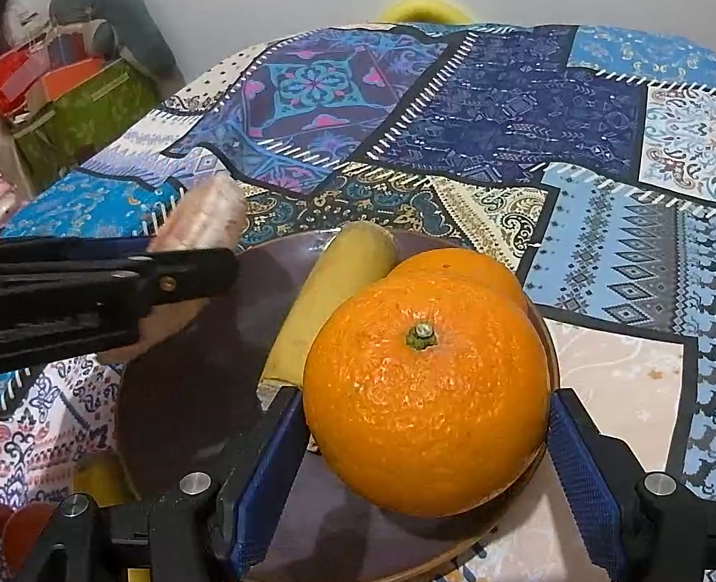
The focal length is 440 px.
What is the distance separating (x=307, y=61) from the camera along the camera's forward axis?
428 millimetres

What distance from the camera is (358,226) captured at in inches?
8.63

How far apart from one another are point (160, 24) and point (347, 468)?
164.7 centimetres

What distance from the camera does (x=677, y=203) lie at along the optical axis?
23.4cm

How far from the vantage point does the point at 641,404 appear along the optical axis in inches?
5.89

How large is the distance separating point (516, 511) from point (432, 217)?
0.189m

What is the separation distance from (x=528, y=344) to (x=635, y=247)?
166mm

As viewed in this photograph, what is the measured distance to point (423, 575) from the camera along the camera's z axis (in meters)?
0.128

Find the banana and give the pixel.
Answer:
(330,294)

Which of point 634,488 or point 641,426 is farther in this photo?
point 641,426

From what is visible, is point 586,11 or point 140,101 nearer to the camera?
point 586,11

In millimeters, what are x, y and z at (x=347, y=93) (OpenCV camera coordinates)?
(-15, -190, 399)

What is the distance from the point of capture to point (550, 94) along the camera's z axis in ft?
1.094

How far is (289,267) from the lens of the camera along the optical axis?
9.45 inches

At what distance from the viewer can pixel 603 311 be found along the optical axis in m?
0.190

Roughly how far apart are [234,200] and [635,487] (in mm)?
178

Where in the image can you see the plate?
[187,386]

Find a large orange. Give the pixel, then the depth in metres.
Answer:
[426, 394], 0.091 metres

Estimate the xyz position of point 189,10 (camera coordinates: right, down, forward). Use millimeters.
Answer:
(-596, -913, 1175)

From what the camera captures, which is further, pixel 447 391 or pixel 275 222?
pixel 275 222
